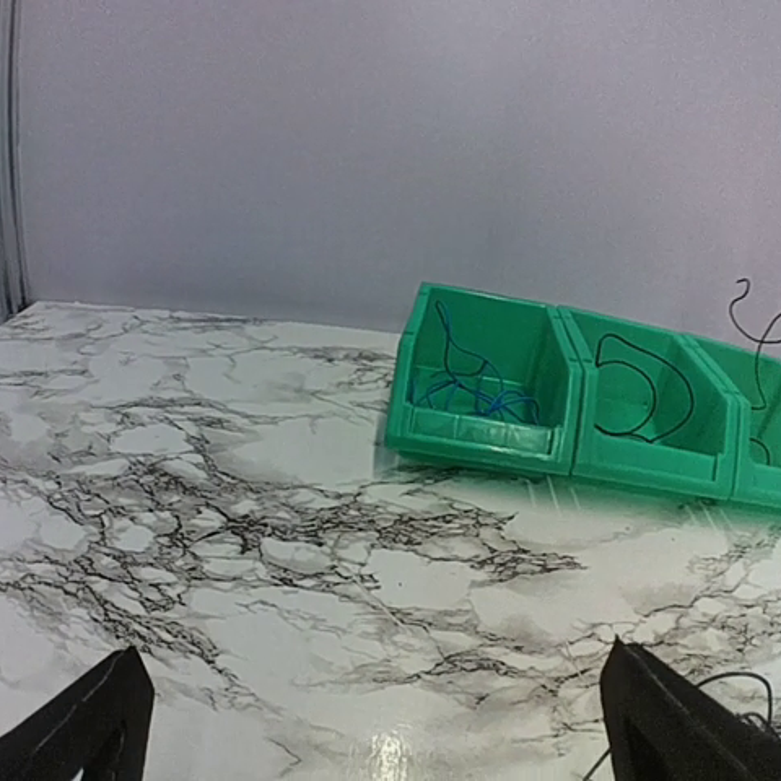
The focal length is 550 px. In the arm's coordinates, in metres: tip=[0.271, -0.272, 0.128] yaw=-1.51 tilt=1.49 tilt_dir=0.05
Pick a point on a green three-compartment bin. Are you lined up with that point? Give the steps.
Green three-compartment bin: at (619, 402)
Going straight down, the gripper lands: below the picture
Error right in the picture ≈ 0.242 m
Error up in the picture ≈ 0.358 m
Picture right, in the arm's axes = (cos(yaw), sin(yaw)) = (cos(-1.51), sin(-1.51)) = (0.061, -0.998)
Picture up, in the arm's axes = (-sin(yaw), cos(yaw)) = (0.998, 0.061)
Move = error right × picture right + error up × picture up = 0.242 × (0.061, -0.998) + 0.358 × (0.998, 0.061) = (0.372, -0.220) m
New position = tip + move = (0.271, -0.272) + (0.372, -0.220) = (0.643, -0.492) m
Length of the move = √(0.372² + (-0.220)²) = 0.432 m
Lined up (within 0.02 m)? 0.432 ≥ 0.02, so no
